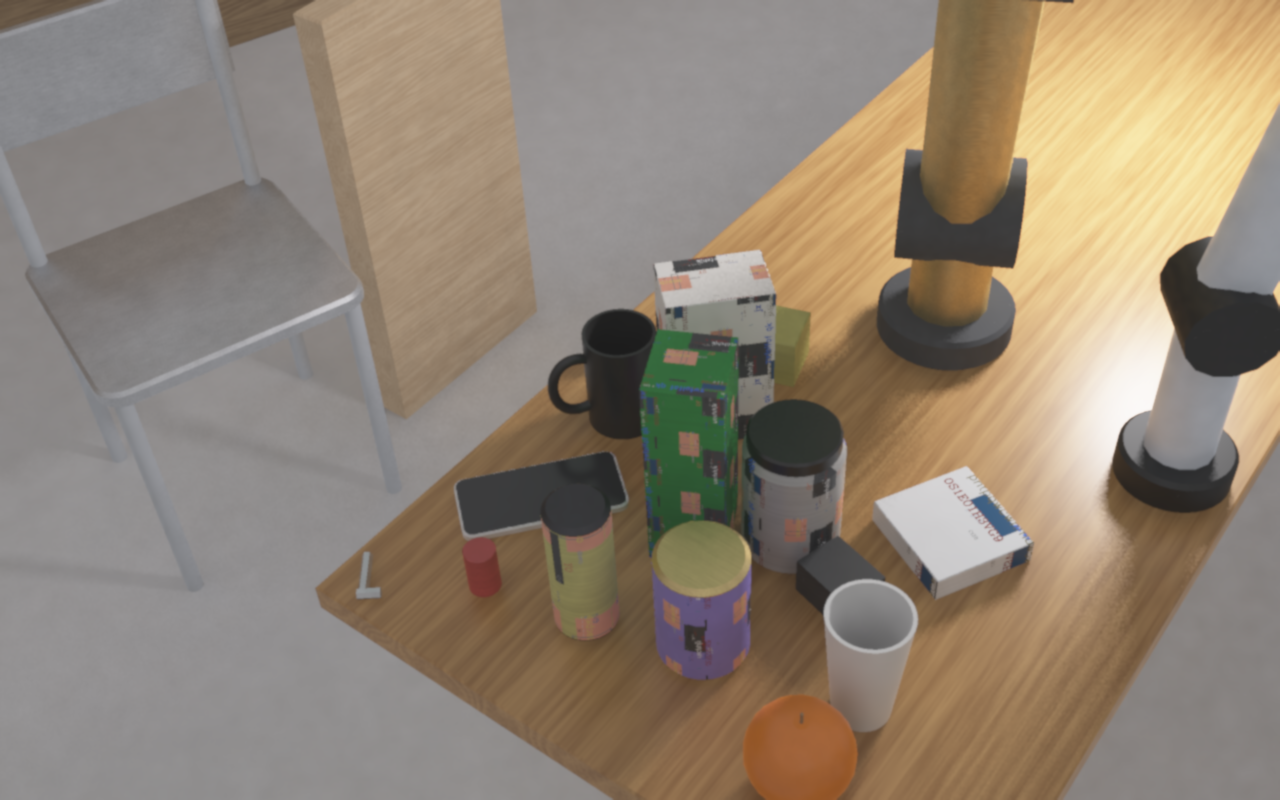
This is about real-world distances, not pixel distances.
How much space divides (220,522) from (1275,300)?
1930 mm

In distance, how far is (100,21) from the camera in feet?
7.22

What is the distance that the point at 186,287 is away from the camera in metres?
2.30

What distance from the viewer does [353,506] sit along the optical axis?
8.418ft

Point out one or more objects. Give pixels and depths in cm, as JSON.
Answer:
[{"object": "mug", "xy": [610, 372], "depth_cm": 125.8}, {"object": "can", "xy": [702, 599], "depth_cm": 104.4}]

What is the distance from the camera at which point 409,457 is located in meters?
2.65

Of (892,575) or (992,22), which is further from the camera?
(892,575)

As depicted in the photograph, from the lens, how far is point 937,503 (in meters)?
1.21

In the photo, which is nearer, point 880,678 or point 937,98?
point 880,678

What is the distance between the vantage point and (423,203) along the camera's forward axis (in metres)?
2.51

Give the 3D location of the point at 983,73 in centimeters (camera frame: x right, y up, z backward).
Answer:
(25.9, 24.6, -108.4)

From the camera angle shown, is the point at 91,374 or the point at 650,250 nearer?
the point at 91,374

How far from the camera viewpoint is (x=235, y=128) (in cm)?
242.4

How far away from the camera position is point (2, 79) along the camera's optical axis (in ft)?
7.10

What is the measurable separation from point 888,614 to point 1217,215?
0.73 metres

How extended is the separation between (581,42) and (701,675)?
286.6cm

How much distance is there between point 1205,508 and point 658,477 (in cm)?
47.1

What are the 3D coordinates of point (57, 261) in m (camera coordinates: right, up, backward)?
(-0.960, 0.228, -2.366)
